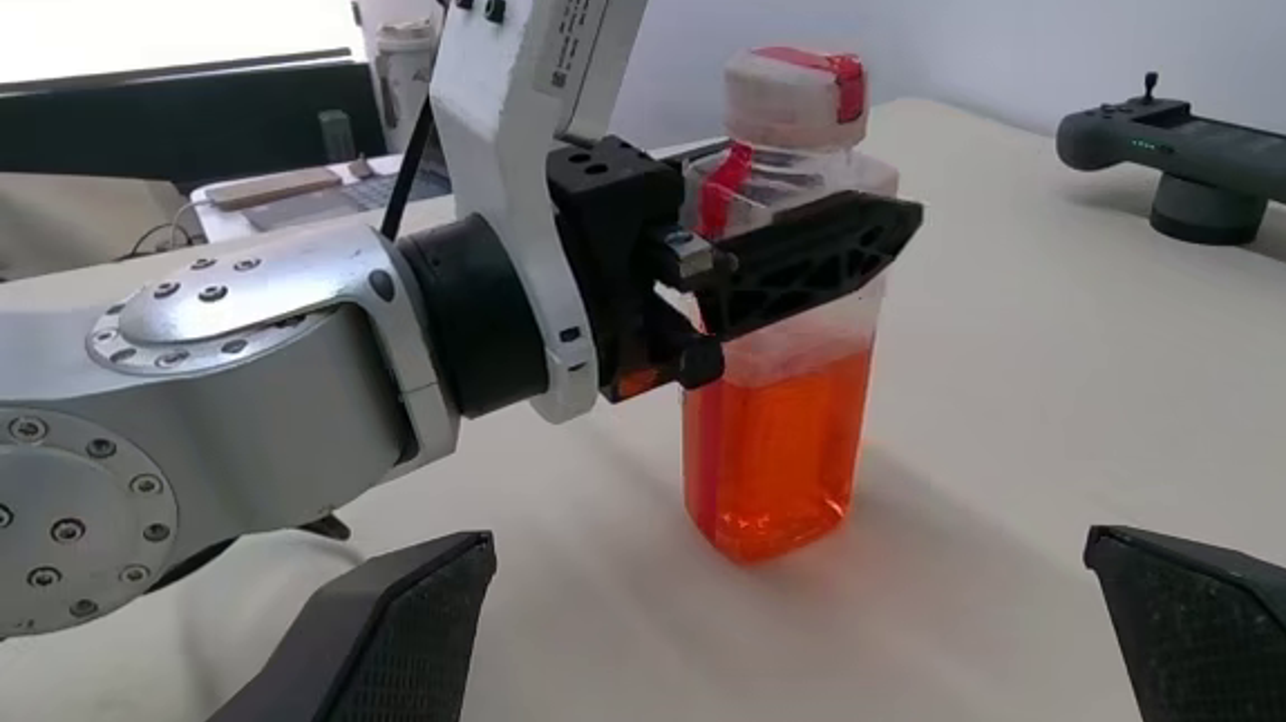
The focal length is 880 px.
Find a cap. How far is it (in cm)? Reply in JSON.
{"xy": [792, 97], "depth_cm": 21.7}
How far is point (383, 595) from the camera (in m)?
0.078
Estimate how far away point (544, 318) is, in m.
0.206
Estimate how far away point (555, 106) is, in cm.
18.3
